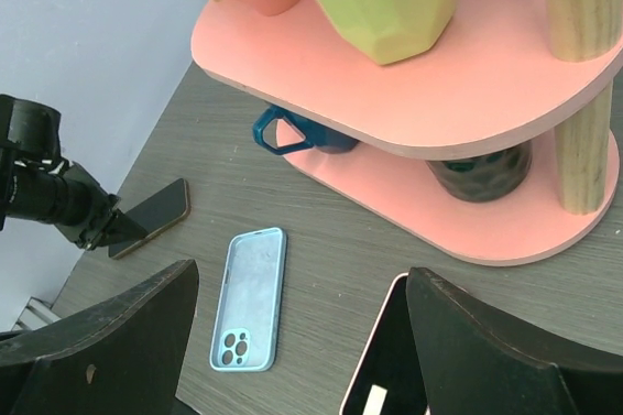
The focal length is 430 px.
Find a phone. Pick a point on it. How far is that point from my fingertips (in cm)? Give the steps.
Where the fingertips would meet: at (299, 278), depth ≈ 14.9 cm
Phone: at (243, 347), depth ≈ 47.4 cm
Forward = object depth − fingertip depth = 47.4 − 14.9 = 32.5 cm
Right of the fingertips ≈ -6.7 cm
Down from the fingertips ≈ 11.5 cm
Straight-line distance = √(forward² + right² + down²) = √(32.5² + (-6.7)² + 11.5²) = 35.1 cm
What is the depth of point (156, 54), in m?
0.827
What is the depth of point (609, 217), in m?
0.349
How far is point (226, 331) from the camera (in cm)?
49.5
